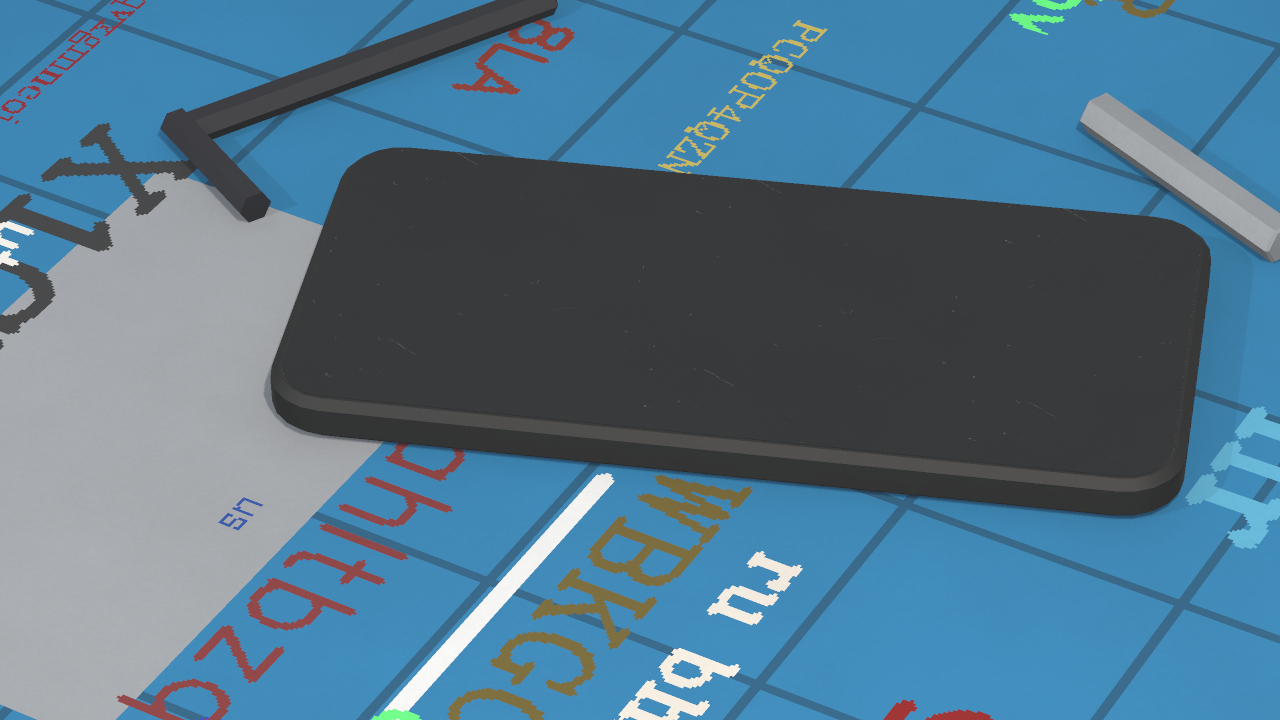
range to the hex key at (326, 84) - 87.3 centimeters
d(the phone at (751, 330), the hex key at (326, 84)) - 11.0 centimeters
range to pixel (399, 115) - 87.1 centimeters
pixel (366, 654) distance from viewpoint - 75.8 centimeters
camera range to the phone at (751, 330) - 80.8 centimeters
